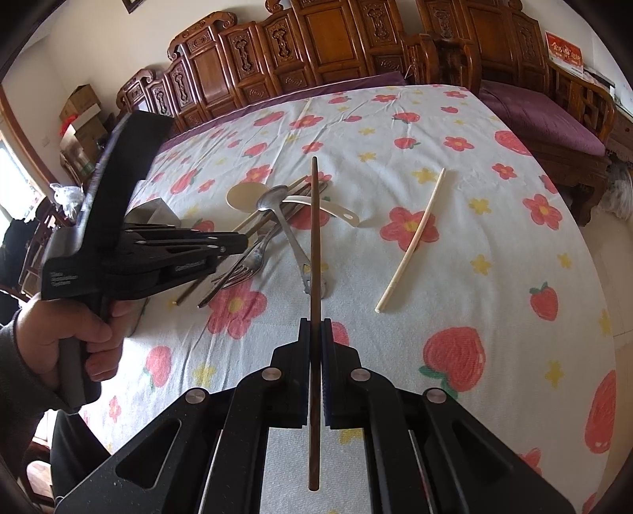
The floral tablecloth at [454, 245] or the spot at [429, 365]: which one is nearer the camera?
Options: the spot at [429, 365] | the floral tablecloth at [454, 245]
the spot at [429, 365]

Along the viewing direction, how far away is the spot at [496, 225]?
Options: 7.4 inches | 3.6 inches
7.4 inches

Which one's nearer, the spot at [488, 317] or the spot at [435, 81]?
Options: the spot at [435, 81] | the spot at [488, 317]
the spot at [488, 317]

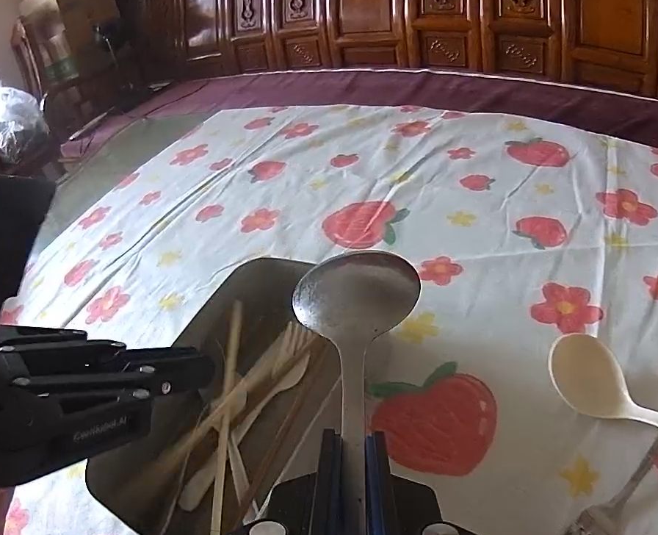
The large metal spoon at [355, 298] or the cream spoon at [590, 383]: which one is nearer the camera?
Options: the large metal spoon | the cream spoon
the large metal spoon

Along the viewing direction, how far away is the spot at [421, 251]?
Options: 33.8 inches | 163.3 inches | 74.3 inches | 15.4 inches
15.4 inches

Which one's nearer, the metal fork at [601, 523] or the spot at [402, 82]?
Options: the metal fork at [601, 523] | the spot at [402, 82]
the metal fork at [601, 523]

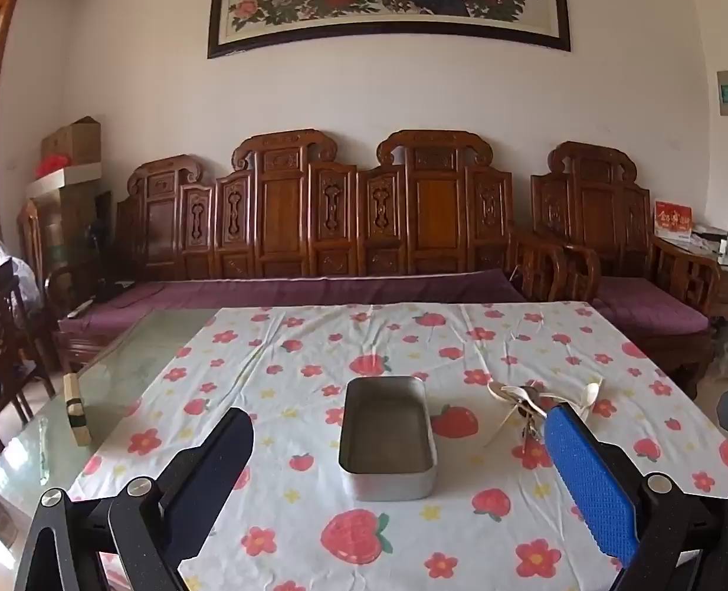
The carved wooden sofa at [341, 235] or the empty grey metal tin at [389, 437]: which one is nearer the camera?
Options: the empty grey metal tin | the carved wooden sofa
the empty grey metal tin

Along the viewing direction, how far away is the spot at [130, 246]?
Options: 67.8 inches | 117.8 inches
67.8 inches

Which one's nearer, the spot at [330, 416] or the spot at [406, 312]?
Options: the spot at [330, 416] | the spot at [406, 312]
the spot at [330, 416]

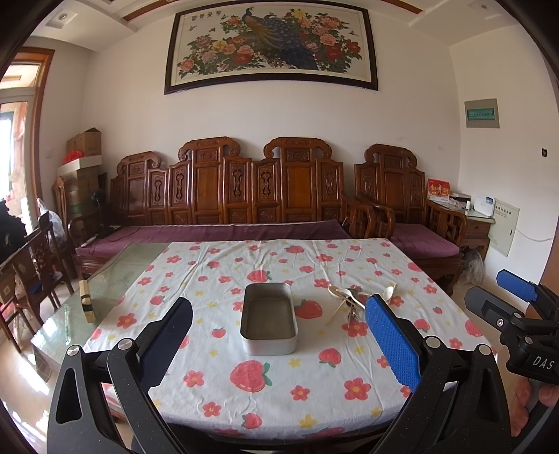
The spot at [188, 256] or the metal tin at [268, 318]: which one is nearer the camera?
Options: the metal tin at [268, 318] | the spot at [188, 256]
the metal tin at [268, 318]

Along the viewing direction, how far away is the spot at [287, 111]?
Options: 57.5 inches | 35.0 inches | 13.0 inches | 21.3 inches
57.5 inches

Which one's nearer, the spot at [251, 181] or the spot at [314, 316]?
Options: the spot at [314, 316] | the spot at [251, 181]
the spot at [314, 316]

